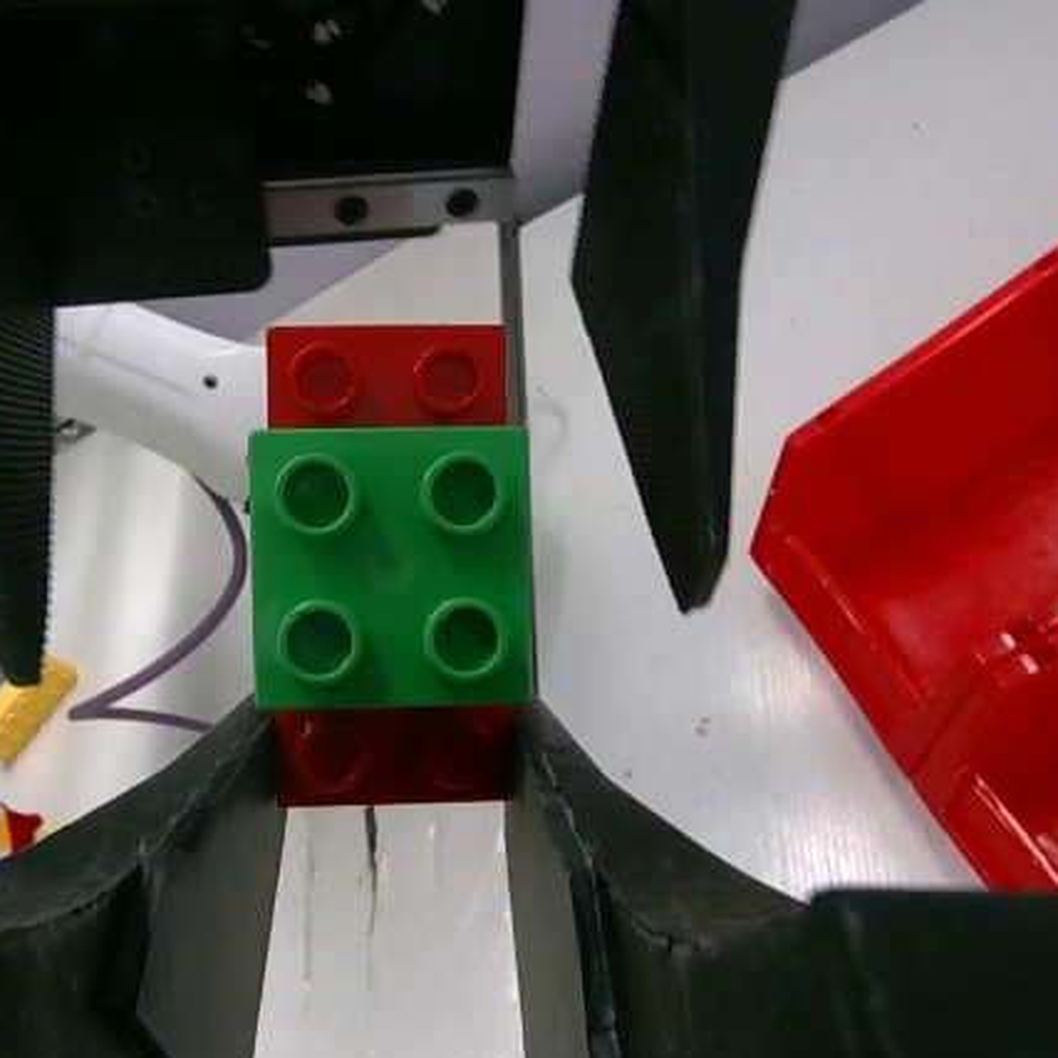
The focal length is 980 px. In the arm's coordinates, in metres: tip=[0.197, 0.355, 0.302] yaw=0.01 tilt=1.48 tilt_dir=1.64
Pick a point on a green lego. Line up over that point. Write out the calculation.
Green lego: pixel (395, 588)
Where the gripper would land: (885, 1007)
Offset right in the image: about 0.021 m, after correcting for the viewing angle (in raw pixels, the point is left of the landing spot)
Offset up in the image: about -0.001 m
Image right, in the arm's axes = (cos(yaw), sin(yaw)) = (cos(0.01), sin(0.01)) = (1.000, 0.010)
Image up, in the arm's axes = (-sin(yaw), cos(yaw)) = (-0.010, 1.000)
Move = offset right * image right + offset up * image up = 0.021 * (1.000, 0.010) + (-0.001) * (-0.010, 1.000) = (0.021, -0.001) m
Goal = tip + move = (0.197, 0.355) + (0.021, -0.001) = (0.218, 0.354) m
Distance to move = sqrt(0.021^2 + (-0.001)^2) = 0.021 m
Already lined up (within 0.02 m)? 0.021 >= 0.02, so no
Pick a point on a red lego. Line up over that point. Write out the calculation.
Red lego: pixel (333, 377)
Where the gripper would land: (885, 1007)
Offset right in the image: about 0.017 m, after correcting for the viewing angle (in raw pixels, the point is left of the landing spot)
Offset up in the image: about 0.030 m
Image right, in the arm's axes = (cos(yaw), sin(yaw)) = (cos(0.01), sin(0.01)) = (1.000, 0.010)
Image up, in the arm's axes = (-sin(yaw), cos(yaw)) = (-0.010, 1.000)
Move = offset right * image right + offset up * image up = 0.017 * (1.000, 0.010) + 0.030 * (-0.010, 1.000) = (0.017, 0.030) m
Goal = tip + move = (0.197, 0.355) + (0.017, 0.030) = (0.214, 0.385) m
Distance to move = sqrt(0.017^2 + 0.030^2) = 0.034 m
Already lined up (within 0.02 m)? 0.034 >= 0.02, so no
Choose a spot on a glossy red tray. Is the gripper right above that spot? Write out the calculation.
Glossy red tray: pixel (984, 531)
Where the gripper would land: (885, 1007)
Offset right in the image: about 0.082 m
Offset up in the image: about 0.171 m
Image right, in the arm's axes = (cos(yaw), sin(yaw)) = (cos(0.01), sin(0.01)) = (1.000, 0.010)
Image up, in the arm's axes = (-sin(yaw), cos(yaw)) = (-0.010, 1.000)
Move = offset right * image right + offset up * image up = 0.082 * (1.000, 0.010) + 0.171 * (-0.010, 1.000) = (0.080, 0.172) m
Goal = tip + move = (0.197, 0.355) + (0.080, 0.172) = (0.277, 0.527) m
Distance to move = sqrt(0.080^2 + 0.172^2) = 0.190 m
Lined up (within 0.02 m)? 0.190 >= 0.02, so no
